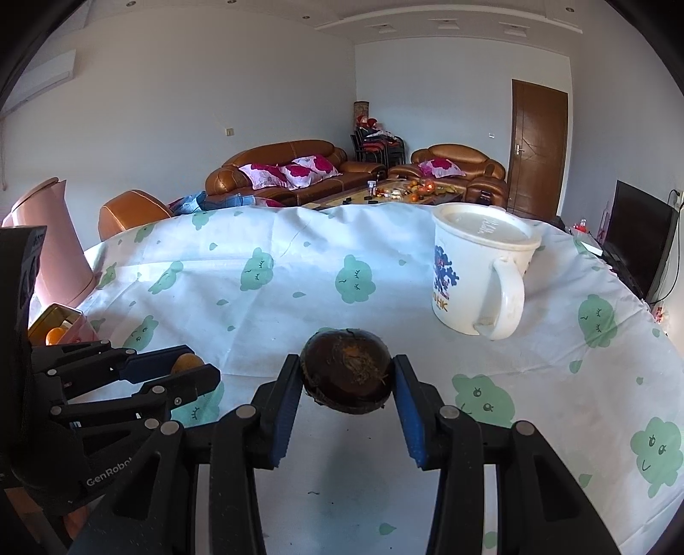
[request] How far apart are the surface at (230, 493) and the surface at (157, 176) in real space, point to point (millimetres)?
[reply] 2764 mm
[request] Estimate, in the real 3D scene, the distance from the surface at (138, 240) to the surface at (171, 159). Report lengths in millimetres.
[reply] 2372 mm
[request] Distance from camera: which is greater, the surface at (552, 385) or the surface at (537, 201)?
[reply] the surface at (537, 201)
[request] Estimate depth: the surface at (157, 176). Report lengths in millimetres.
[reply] 1836 mm
